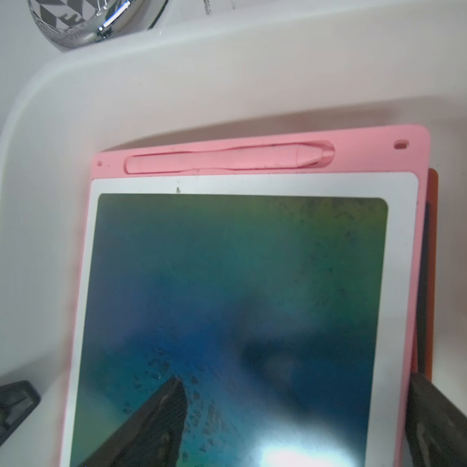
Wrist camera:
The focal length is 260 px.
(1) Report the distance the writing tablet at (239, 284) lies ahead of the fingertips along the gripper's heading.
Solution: 0.023 m
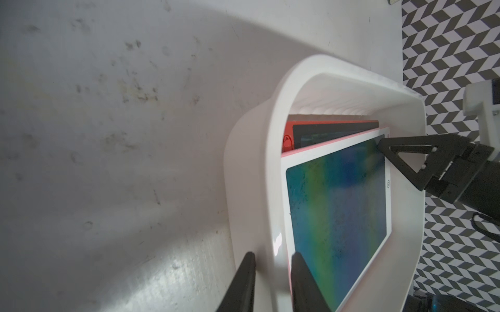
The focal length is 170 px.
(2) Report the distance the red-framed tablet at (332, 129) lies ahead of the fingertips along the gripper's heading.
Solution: 0.104 m
